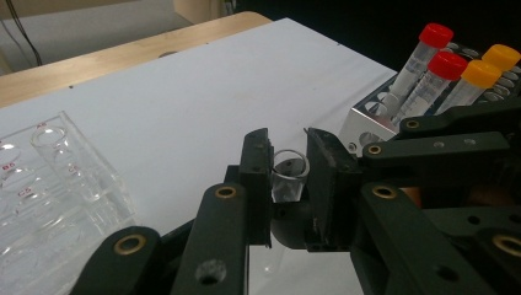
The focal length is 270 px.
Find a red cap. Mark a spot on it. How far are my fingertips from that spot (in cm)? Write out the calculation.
Where the fingertips would meet: at (282, 165), depth ~ 11.4 cm
Red cap: at (436, 33), depth ~ 20.2 cm
Forward = object depth - fingertip depth = 20.2 - 11.4 = 8.8 cm
Right of the fingertips ~ 12.5 cm
Down from the fingertips ~ -9.4 cm
Straight-line distance = sqrt(forward**2 + right**2 + down**2) = sqrt(8.8**2 + 12.5**2 + (-9.4)**2) = 17.9 cm
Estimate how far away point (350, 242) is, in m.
0.082
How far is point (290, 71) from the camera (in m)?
0.395
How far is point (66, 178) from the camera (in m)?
0.155
